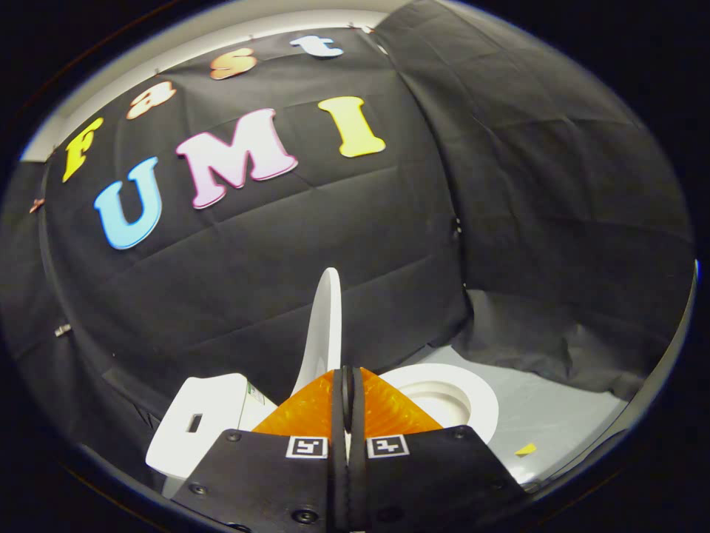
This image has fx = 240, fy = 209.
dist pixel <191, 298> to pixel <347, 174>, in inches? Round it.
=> Around 26 in
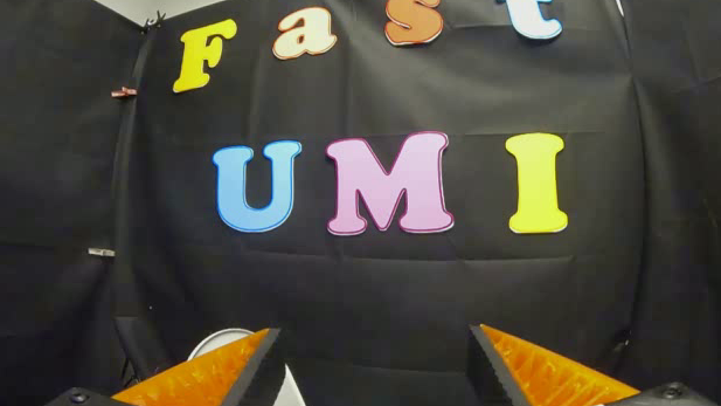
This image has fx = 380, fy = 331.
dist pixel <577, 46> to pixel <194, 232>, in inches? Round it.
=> Around 55 in
